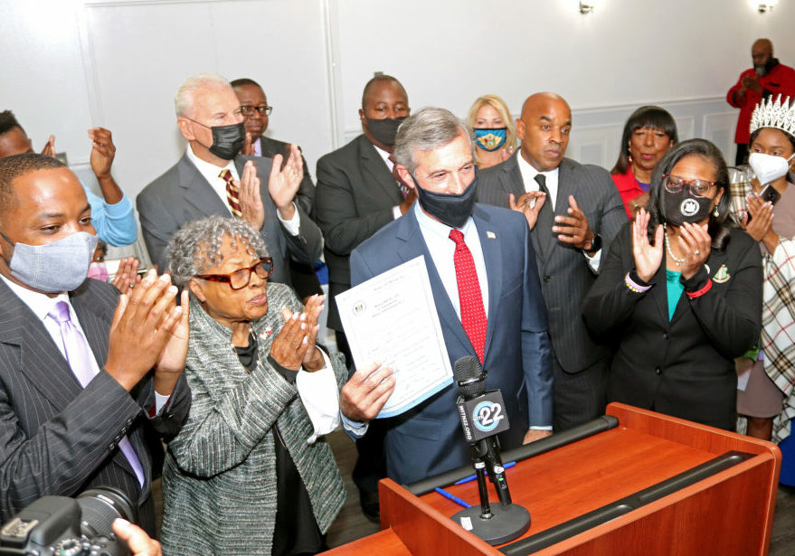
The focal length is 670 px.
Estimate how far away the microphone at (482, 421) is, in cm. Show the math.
Opposite edges: (469, 356), (504, 505)
Actual size across the line of sight ≈ 33.4 cm
Size in pixels = sqrt((504 - 469)^2 + (505 - 356)^2) = 153 px
Depth = focal length * actual size / size in pixels = 670 * 33.4 / 153 = 146.3 cm
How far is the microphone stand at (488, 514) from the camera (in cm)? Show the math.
Opposite edges: (473, 446), (518, 537)
Actual size across the line of sight ≈ 22.8 cm
Size in pixels = sqrt((518 - 473)^2 + (537 - 446)^2) = 102 px
Depth = focal length * actual size / size in pixels = 670 * 22.8 / 102 = 149.8 cm
